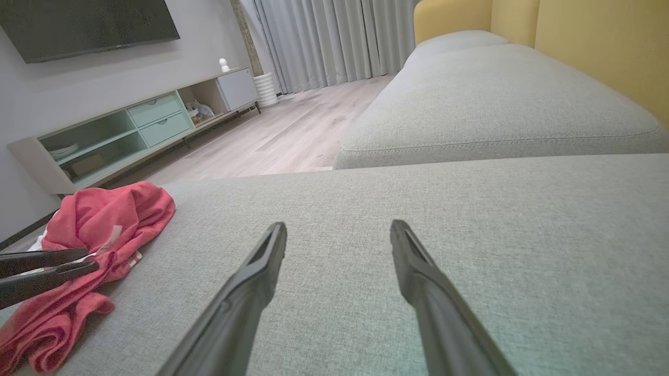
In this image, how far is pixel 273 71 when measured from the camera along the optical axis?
3.60 meters

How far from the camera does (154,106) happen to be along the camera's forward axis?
1.84m

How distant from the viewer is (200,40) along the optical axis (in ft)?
8.30

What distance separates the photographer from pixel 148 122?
1.81 m

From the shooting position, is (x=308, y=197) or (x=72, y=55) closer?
(x=308, y=197)

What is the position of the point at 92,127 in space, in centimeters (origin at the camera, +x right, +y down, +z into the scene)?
(-167.7, -56.5, 171.8)

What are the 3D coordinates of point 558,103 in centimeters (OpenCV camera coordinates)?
(37.7, -18.0, 42.1)

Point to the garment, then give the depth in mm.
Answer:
[104,219], 269 mm

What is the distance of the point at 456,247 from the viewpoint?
0.581ft

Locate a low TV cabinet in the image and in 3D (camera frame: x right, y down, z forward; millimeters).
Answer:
(130, 131), at (-1399, -536, 1730)

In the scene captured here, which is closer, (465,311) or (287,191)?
(465,311)

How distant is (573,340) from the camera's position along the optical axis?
0.12 meters

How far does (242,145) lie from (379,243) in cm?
197.0

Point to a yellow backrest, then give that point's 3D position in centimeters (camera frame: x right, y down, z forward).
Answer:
[601,41], at (65.1, -41.0, 58.5)

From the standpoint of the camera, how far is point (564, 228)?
171 mm

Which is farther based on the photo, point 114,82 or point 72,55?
point 114,82

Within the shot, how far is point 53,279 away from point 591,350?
365 mm

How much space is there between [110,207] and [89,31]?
230.4cm

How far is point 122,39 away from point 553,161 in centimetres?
268.0

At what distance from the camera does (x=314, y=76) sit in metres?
3.48
